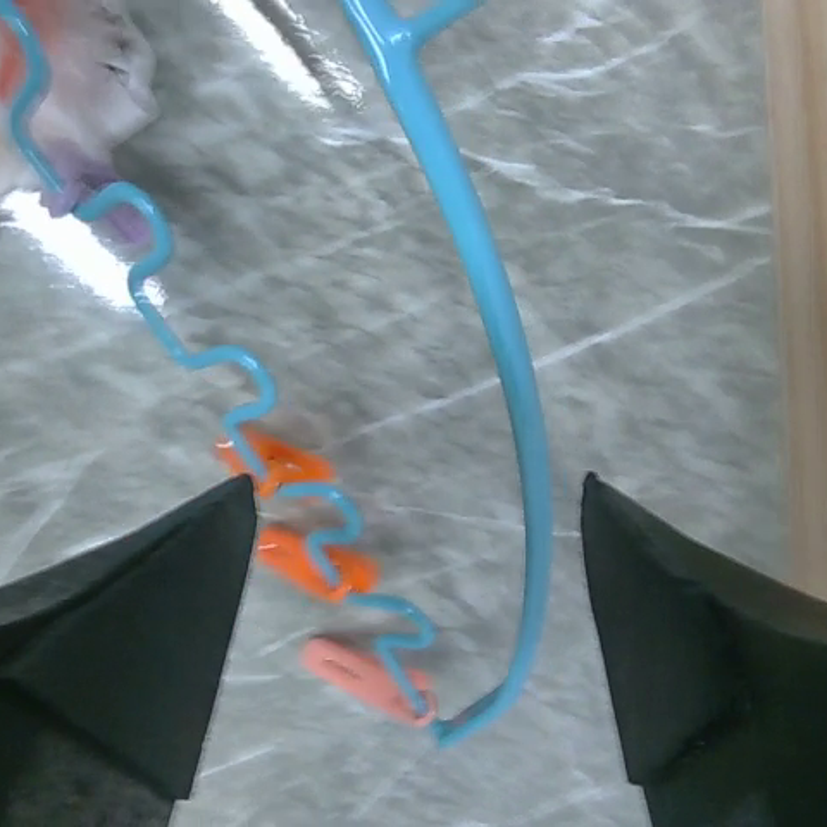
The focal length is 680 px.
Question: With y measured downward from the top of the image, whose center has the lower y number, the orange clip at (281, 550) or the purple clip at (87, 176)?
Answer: the purple clip

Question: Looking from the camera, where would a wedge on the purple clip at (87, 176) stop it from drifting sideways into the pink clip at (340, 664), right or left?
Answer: right

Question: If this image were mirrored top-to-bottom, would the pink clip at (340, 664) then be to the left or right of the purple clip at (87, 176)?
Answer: right

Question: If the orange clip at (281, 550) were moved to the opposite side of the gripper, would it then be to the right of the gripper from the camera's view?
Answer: yes

